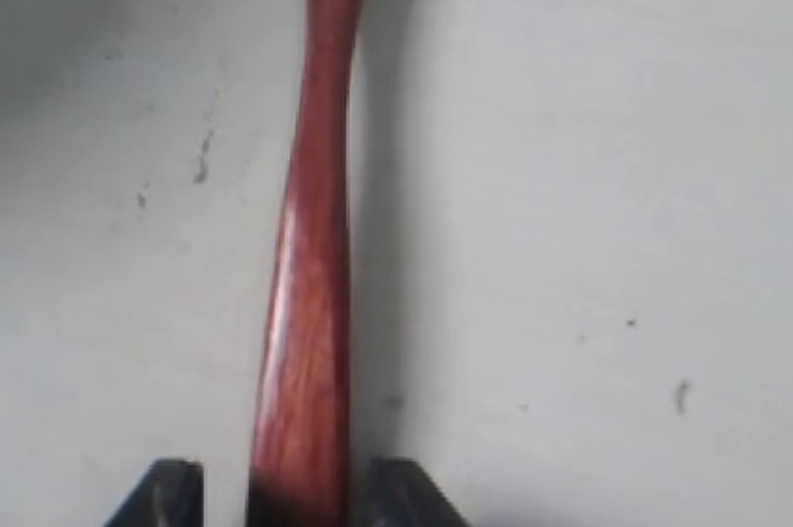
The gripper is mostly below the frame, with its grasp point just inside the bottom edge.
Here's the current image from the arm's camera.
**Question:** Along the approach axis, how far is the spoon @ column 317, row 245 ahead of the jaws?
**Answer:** The spoon @ column 317, row 245: 2.2 cm.

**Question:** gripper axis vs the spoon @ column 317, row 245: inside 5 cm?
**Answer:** Yes

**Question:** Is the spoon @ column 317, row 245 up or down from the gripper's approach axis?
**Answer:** It's up.

